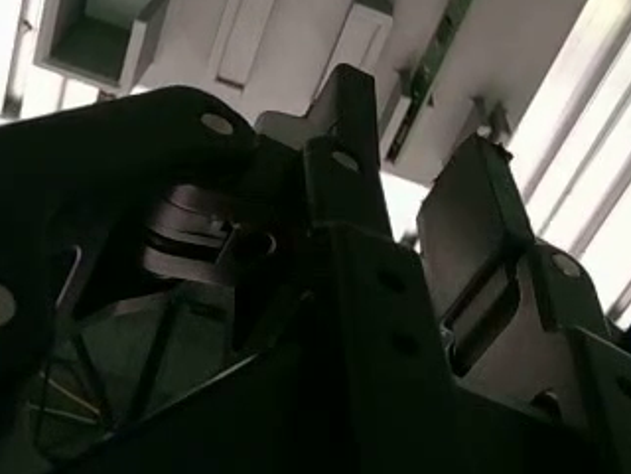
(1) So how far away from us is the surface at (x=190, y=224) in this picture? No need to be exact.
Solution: Roughly 11 centimeters.
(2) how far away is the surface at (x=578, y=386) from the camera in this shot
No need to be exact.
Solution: Roughly 9 centimeters.
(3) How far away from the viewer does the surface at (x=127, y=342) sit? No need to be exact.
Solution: Roughly 148 centimeters.
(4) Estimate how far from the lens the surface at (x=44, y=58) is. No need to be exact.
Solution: Roughly 30 centimeters.
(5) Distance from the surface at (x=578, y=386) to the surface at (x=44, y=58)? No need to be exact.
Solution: Roughly 26 centimeters.
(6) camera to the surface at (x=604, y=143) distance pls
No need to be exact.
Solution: Roughly 36 centimeters.
